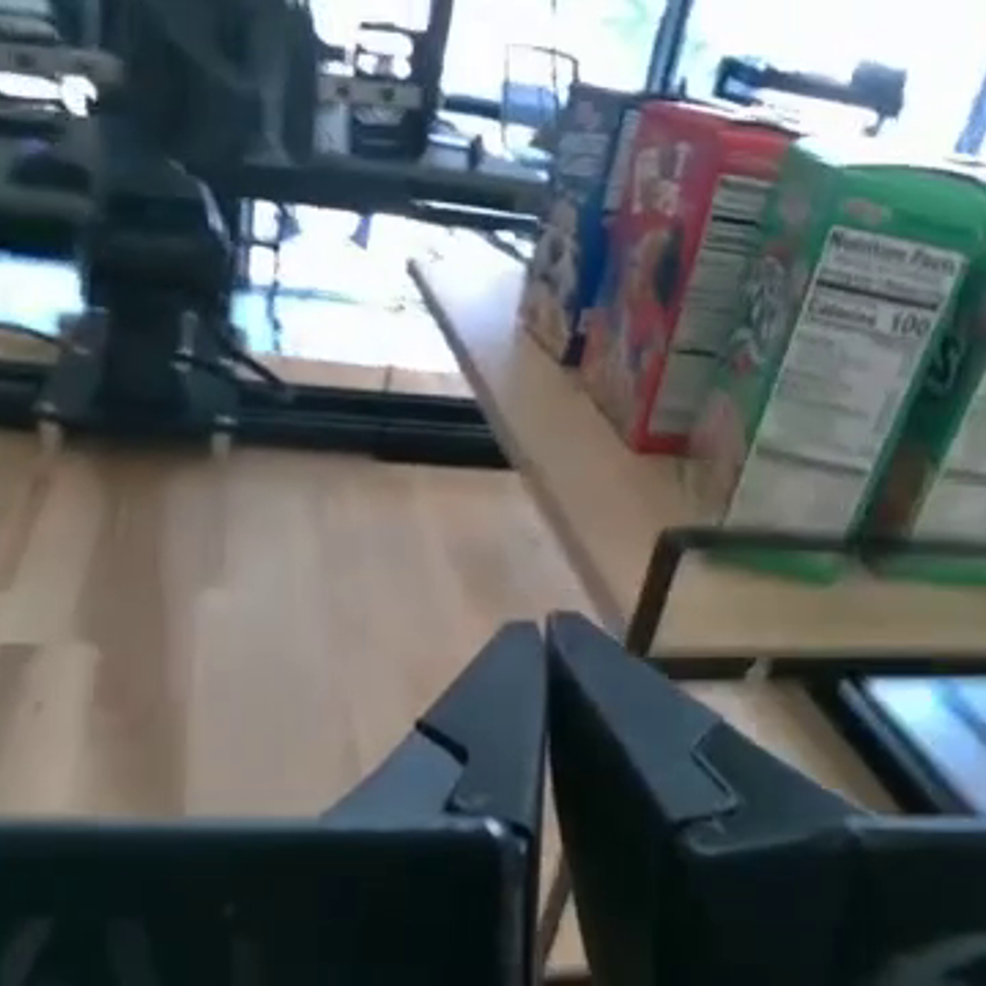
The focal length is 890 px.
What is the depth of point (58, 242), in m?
0.863
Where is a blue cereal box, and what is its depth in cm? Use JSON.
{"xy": [598, 121], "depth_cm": 40.4}
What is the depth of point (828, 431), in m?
0.250
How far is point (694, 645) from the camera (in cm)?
23.9
